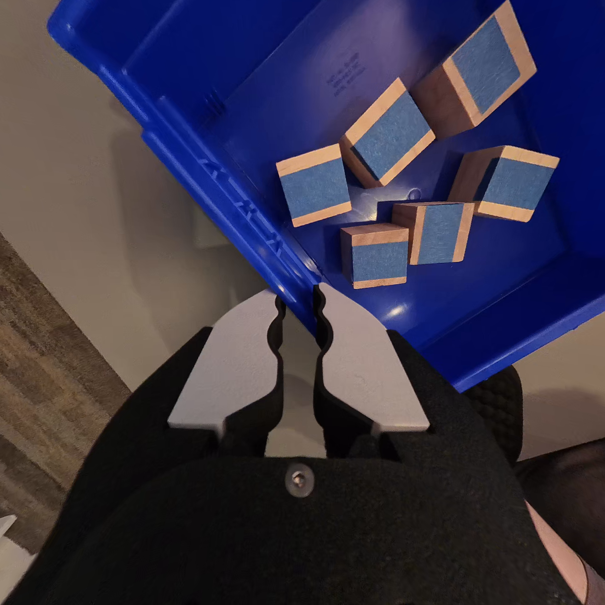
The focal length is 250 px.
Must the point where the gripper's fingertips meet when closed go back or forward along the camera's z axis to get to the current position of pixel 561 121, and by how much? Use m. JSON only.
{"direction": "forward", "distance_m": 0.021}

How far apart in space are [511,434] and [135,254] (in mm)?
419

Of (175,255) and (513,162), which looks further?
(175,255)

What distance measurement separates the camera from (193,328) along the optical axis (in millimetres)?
231

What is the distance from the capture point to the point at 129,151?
176 mm

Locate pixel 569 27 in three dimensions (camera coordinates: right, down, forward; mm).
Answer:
(145, -149, 138)

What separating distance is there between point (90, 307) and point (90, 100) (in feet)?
0.496

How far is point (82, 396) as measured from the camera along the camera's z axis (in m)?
1.120

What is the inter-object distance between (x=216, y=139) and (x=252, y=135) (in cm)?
2.4

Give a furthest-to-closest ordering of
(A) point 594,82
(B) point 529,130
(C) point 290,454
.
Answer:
1. (C) point 290,454
2. (B) point 529,130
3. (A) point 594,82

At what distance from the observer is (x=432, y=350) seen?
0.235 metres

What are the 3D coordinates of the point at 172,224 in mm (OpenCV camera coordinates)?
(-100, -60, 196)

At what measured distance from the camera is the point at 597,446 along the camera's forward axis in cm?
34.2

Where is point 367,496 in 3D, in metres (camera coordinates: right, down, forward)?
(0.012, 0.036, 0.047)

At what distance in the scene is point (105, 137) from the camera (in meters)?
0.172

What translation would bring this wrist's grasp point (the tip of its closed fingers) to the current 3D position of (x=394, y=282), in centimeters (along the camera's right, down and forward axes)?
(6.6, -0.6, 3.5)

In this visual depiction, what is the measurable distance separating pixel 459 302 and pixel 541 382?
0.161 metres

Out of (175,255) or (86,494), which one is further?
(175,255)

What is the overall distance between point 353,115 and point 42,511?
7.590 ft

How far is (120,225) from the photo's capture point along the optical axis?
0.636 feet

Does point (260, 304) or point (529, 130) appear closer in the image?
point (260, 304)

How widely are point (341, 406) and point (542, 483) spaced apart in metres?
0.478

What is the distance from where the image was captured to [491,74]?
0.138 meters

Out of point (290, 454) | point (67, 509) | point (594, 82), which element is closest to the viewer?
point (67, 509)

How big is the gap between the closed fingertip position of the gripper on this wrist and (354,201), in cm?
9.4

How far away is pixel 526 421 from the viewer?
0.303 metres

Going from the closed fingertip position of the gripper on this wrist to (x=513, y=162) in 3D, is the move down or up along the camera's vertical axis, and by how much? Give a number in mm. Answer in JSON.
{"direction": "up", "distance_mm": 78}
